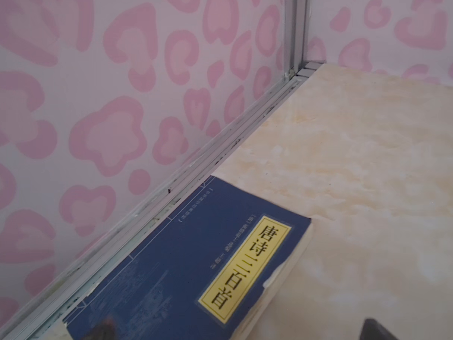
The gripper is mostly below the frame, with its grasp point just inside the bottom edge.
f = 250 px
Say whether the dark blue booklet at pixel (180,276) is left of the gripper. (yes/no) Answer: Yes.
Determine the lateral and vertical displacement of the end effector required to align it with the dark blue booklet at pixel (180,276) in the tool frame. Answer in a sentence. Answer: In the gripper's own frame, pointing the fingers straight at the dark blue booklet at pixel (180,276) calls for a shift of 44 millimeters left and 65 millimeters down.
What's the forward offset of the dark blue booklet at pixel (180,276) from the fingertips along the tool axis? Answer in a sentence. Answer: The gripper's remaining advance to be level with the dark blue booklet at pixel (180,276) is 94 millimeters.
